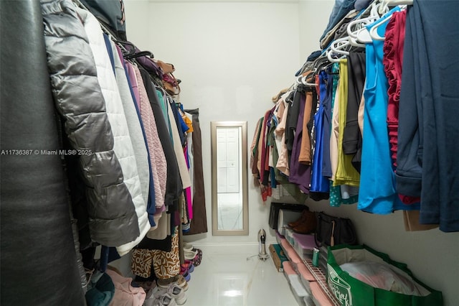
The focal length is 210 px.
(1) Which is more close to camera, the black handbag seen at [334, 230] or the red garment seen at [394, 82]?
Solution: the red garment
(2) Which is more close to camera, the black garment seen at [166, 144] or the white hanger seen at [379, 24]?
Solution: the white hanger
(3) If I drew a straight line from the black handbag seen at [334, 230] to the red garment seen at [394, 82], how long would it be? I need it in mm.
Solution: 1031 millimetres
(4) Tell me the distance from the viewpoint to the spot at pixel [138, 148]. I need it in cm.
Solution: 71.6 centimetres
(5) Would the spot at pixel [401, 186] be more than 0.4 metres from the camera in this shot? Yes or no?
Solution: yes
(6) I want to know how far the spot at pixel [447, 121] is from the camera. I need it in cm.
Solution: 51.0 centimetres
